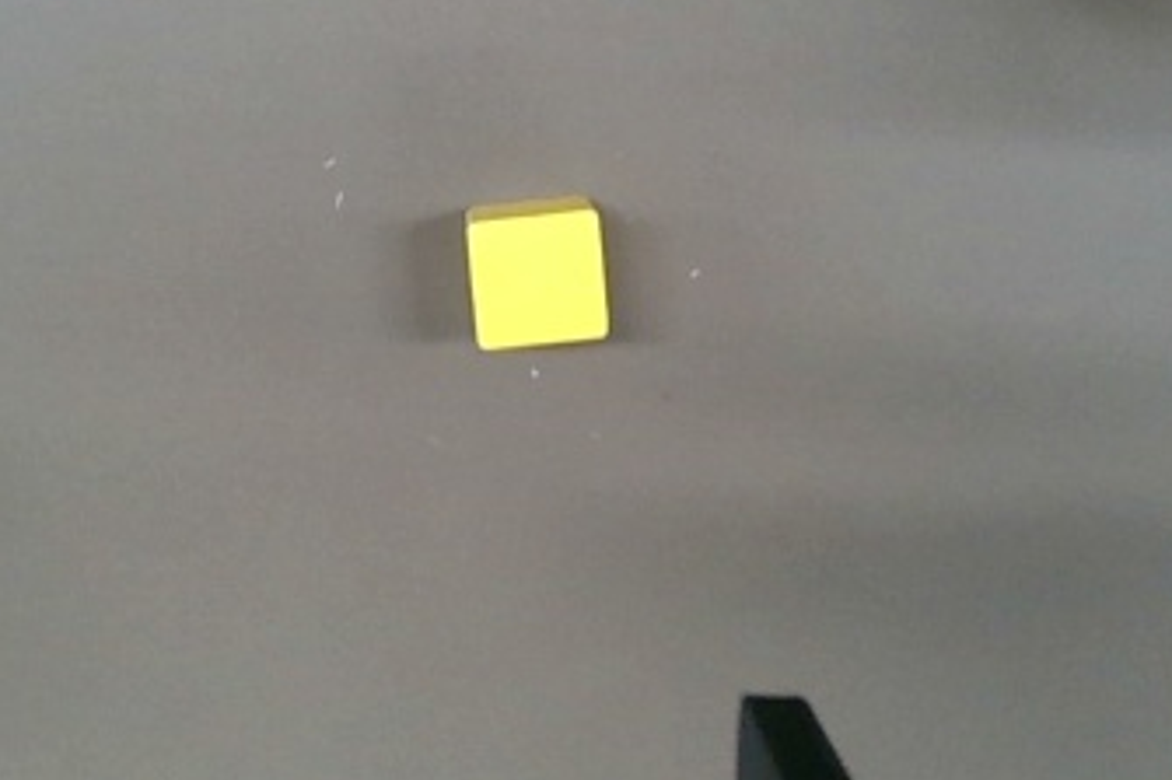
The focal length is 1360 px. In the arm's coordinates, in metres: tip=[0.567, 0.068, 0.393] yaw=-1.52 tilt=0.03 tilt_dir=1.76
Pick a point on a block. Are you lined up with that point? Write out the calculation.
Block: pixel (540, 278)
Where the gripper would land: (438, 265)
Error right in the picture ≈ 0.040 m
Error up in the picture ≈ 0.003 m
Picture right, in the arm's axes = (cos(yaw), sin(yaw)) = (cos(-1.52), sin(-1.52)) = (0.051, -0.999)
Picture up, in the arm's axes = (-sin(yaw), cos(yaw)) = (0.999, 0.051)
Move = error right × picture right + error up × picture up = 0.040 × (0.051, -0.999) + 0.003 × (0.999, 0.051) = (0.005, -0.040) m
New position = tip + move = (0.567, 0.068) + (0.005, -0.040) = (0.572, 0.028) m
Length of the move = √(0.005² + (-0.040)²) = 0.040 m
Lined up (within 0.02 m)? 0.040 ≥ 0.02, so no
